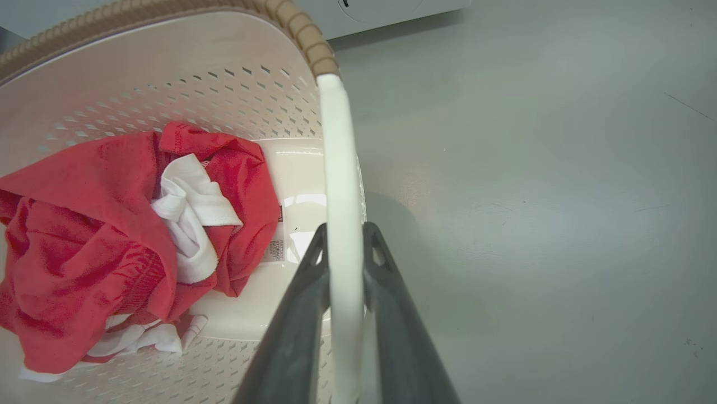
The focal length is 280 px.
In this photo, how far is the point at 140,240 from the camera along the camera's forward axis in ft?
0.53

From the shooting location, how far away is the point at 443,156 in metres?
0.22

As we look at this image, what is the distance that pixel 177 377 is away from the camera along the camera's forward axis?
20.4cm

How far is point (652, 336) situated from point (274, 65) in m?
0.29

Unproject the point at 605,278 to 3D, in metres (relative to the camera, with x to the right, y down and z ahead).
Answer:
(0.167, 0.037, 0.183)

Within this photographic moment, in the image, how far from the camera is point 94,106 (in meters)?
0.19

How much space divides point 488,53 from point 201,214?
24.4cm

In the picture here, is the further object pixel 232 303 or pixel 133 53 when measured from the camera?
pixel 232 303

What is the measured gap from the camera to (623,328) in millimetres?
181

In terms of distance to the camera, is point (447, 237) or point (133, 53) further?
point (447, 237)

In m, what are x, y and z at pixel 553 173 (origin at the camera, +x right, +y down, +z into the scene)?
(0.136, -0.036, 0.193)

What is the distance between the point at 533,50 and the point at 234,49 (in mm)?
206

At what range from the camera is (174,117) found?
21.4 centimetres

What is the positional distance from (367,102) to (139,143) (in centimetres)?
18.3

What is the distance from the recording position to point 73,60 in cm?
15.1

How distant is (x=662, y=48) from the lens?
176mm

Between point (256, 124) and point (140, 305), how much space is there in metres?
0.15

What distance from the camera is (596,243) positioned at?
18.5 cm

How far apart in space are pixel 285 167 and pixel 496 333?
21.2 centimetres

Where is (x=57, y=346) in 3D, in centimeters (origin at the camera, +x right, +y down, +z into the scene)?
(-18.0, 7.3, 15.5)
